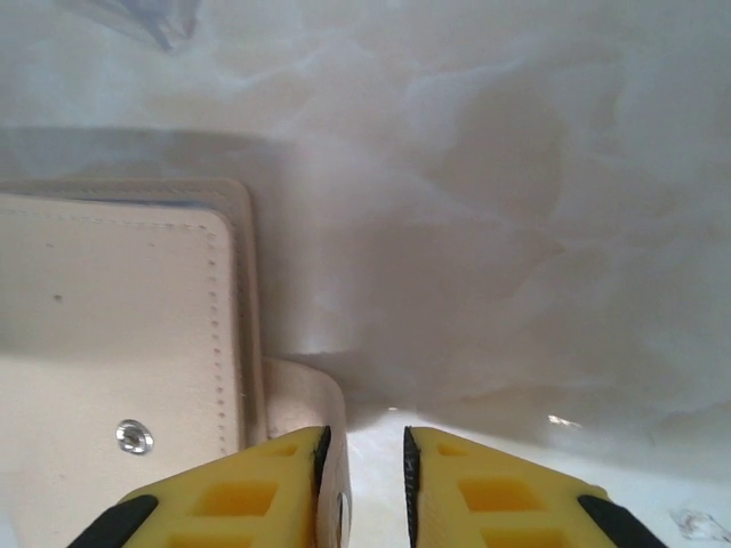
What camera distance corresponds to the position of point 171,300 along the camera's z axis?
10.0cm

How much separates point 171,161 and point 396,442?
0.271ft

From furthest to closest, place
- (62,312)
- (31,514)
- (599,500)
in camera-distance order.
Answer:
(31,514)
(62,312)
(599,500)

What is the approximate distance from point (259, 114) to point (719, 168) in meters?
0.086

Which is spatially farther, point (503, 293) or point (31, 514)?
point (31, 514)

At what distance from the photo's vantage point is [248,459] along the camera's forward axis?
0.246 ft

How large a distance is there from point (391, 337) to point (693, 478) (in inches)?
2.69

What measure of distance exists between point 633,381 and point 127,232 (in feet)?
0.374

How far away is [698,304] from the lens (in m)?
0.082

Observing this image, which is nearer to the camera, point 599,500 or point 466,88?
point 599,500

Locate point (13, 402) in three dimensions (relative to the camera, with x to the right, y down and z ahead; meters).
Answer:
(-0.105, 0.037, 0.133)

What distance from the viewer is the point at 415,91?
8.5cm

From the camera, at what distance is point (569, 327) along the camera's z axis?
3.51 inches

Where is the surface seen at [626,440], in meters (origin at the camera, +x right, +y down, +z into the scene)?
(0.054, 0.033, 0.092)

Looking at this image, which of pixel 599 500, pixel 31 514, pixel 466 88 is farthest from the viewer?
pixel 31 514

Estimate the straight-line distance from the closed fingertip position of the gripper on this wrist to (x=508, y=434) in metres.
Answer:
0.031

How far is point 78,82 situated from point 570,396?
5.06 inches

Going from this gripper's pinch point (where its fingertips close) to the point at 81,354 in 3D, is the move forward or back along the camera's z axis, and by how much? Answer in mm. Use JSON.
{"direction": "forward", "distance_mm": 26}

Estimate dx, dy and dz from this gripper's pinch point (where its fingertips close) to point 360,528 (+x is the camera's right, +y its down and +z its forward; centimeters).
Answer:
(-0.2, 2.9, 2.2)

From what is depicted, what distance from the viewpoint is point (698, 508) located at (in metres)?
0.093

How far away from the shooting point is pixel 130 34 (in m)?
0.095

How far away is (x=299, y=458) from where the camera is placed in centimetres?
7.5

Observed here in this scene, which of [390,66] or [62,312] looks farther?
[62,312]

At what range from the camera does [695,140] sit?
0.250ft

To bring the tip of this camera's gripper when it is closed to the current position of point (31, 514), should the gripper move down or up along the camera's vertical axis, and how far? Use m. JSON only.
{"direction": "down", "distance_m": 0.040}

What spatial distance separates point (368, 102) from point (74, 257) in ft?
0.272

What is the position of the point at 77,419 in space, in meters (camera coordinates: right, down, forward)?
(-0.083, 0.040, 0.127)
